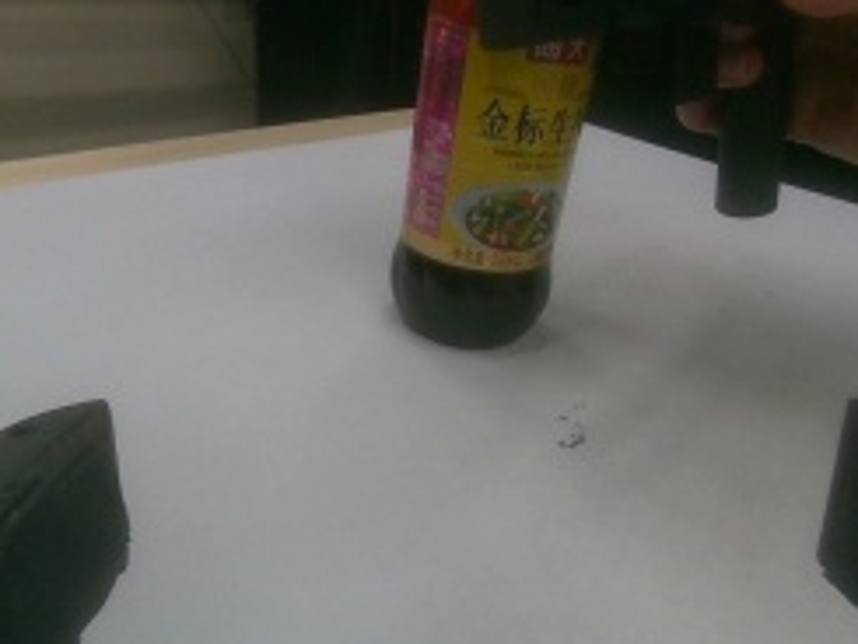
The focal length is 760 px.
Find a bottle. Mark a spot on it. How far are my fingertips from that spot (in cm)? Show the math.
Where the fingertips would meet: pixel (460, 432), depth: about 11.4 cm
Bottle: pixel (502, 96), depth: about 24.8 cm
Forward = object depth - fingertip depth = 24.8 - 11.4 = 13.4 cm
Right of the fingertips: about 2.5 cm
Down from the fingertips: about -10.1 cm
Distance = sqrt(forward^2 + right^2 + down^2) = sqrt(13.4^2 + 2.5^2 + (-10.1)^2) = 17.0 cm
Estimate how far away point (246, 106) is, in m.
1.897
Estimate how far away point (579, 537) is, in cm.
22.0
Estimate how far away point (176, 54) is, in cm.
168.5
